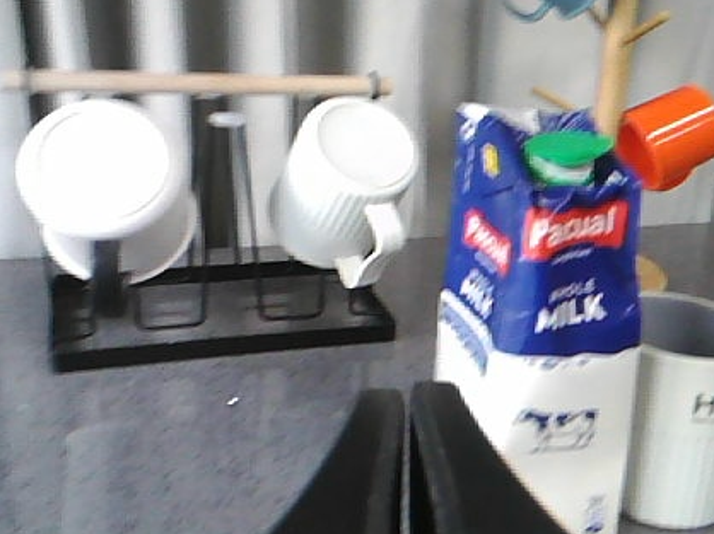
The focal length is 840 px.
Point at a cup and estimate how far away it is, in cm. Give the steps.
Pixel: (672, 476)
Endpoints: (690, 528), (710, 300)
Size in pixels = sqrt((710 - 690)^2 + (528 - 300)^2) = 229 px
True size: about 11.3 cm
Depth = focal length * true size / size in pixels = 840 * 11.3 / 229 = 41.4 cm
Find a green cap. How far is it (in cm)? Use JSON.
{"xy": [562, 157], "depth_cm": 32.6}
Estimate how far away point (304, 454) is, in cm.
45.1
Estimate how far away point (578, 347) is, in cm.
34.3
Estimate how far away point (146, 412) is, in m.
0.480
